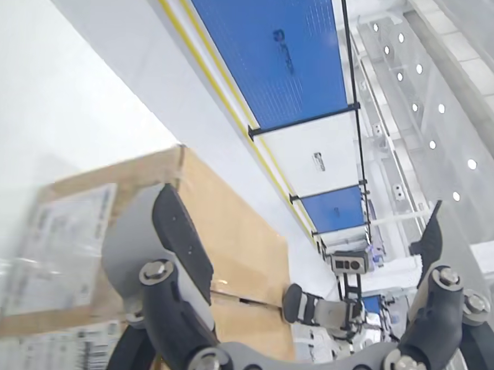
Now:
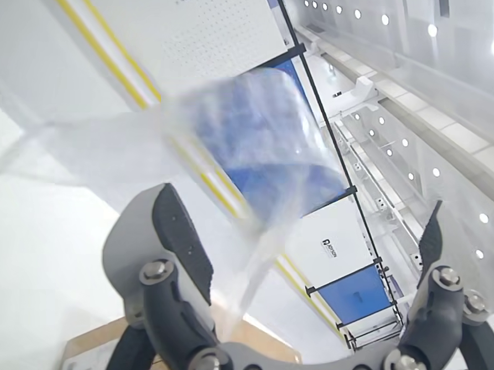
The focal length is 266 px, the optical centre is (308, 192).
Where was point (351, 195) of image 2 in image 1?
[353, 111]
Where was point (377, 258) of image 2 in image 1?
[362, 180]
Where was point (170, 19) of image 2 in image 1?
out of view
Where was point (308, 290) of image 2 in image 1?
[291, 197]
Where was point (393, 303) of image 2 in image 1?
[366, 223]
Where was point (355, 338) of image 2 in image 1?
[326, 246]
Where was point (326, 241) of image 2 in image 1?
[317, 154]
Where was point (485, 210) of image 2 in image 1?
[476, 157]
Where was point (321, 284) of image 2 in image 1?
[305, 194]
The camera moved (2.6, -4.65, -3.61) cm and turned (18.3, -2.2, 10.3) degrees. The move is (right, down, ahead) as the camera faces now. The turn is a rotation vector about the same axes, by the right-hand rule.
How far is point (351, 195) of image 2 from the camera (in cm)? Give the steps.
In image 1: (353, 111)
Lens distortion: small
Corrected for the turn = (353, 111) rotated by (-18.3, 2.2, -10.3) degrees = (354, 190)
Disparity in y = 190 - 195 = -5 px, too small to triangulate
Estimated depth ≈ 282.0 cm
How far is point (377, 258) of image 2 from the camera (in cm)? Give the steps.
In image 1: (362, 180)
Lens distortion: small
Corrected for the turn = (362, 180) rotated by (-18.3, 2.2, -10.3) degrees = (379, 256)
Disparity in x = 379 - 377 = 2 px, too small to triangulate
Estimated depth ≈ 362.1 cm
